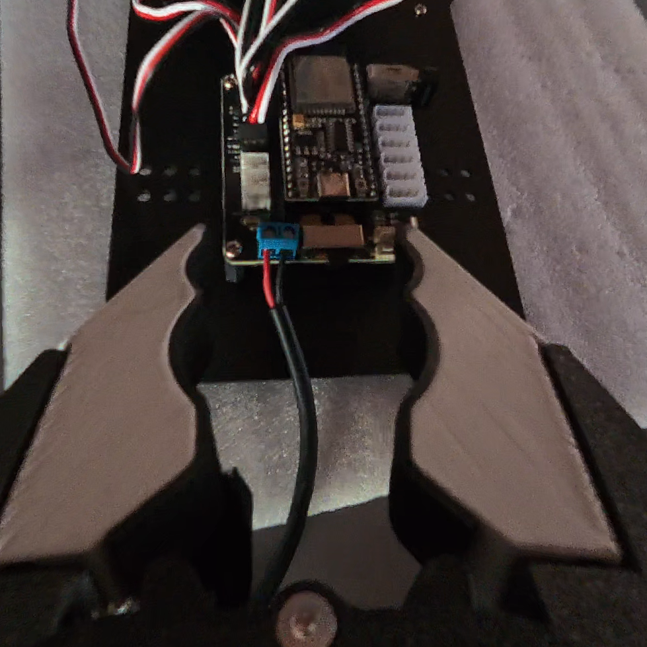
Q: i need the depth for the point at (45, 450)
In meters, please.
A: approximately 0.074 m
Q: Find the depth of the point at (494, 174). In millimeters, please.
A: approximately 201 mm
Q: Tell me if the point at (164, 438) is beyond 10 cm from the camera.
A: nope
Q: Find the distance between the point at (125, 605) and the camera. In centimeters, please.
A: approximately 7.0 cm
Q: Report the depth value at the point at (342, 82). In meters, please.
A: approximately 0.155 m
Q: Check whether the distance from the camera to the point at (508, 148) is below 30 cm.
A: yep
